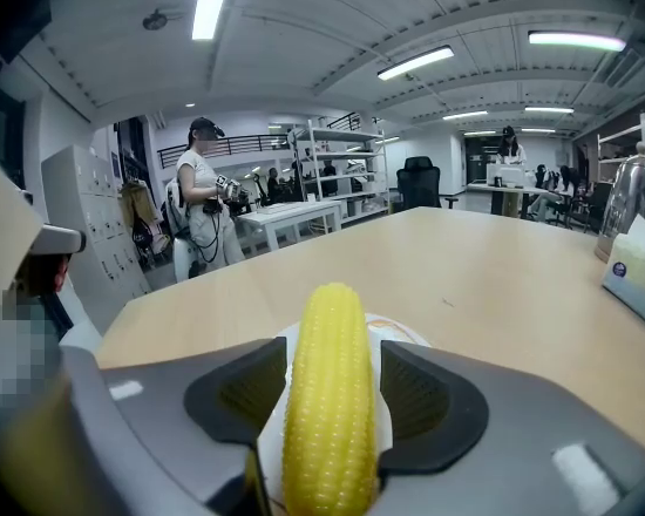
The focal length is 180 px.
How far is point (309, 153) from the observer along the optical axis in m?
2.97

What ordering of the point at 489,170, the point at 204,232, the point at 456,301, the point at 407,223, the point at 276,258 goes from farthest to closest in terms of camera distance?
the point at 489,170 → the point at 204,232 → the point at 407,223 → the point at 276,258 → the point at 456,301

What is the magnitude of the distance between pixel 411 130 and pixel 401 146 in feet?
1.94

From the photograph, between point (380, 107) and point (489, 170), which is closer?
point (489, 170)

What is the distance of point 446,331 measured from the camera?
13.8 cm

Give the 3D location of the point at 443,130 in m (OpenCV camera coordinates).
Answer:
(3.609, -3.853, 3.898)

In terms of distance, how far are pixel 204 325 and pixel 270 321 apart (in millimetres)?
98

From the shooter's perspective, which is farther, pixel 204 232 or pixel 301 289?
pixel 204 232

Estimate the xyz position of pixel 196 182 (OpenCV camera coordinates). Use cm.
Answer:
(-87.3, -50.9, 102.6)

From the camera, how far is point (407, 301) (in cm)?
18.9

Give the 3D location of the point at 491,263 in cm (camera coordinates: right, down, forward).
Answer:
(26.5, 1.0, 20.9)

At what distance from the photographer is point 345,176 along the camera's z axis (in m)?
3.05

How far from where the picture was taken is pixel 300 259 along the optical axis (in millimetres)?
357

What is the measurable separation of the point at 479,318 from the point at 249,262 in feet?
1.36

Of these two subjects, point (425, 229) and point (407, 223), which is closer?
point (425, 229)

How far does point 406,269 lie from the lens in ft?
0.83

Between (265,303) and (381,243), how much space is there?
10.32 inches

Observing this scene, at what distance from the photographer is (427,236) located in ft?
1.17

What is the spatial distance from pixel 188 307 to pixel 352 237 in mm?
371

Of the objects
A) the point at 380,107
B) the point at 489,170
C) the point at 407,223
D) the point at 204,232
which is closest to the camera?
the point at 407,223

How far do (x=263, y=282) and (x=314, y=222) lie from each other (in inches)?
131.94

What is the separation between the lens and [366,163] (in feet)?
12.83

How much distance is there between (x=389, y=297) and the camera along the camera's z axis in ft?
0.67
